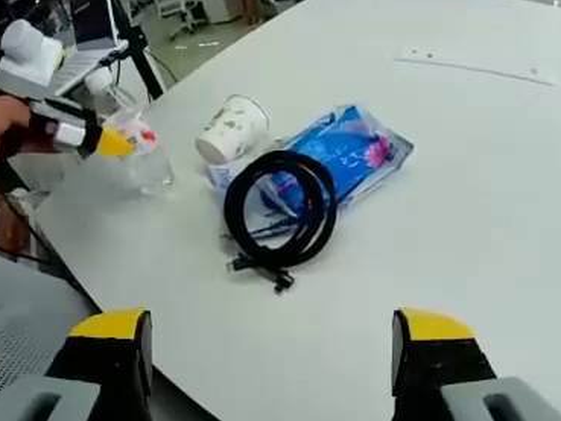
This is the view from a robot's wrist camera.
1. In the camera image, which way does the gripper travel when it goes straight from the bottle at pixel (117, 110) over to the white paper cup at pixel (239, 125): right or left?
Right.
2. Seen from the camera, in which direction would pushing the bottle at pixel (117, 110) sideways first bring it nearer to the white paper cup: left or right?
Right.
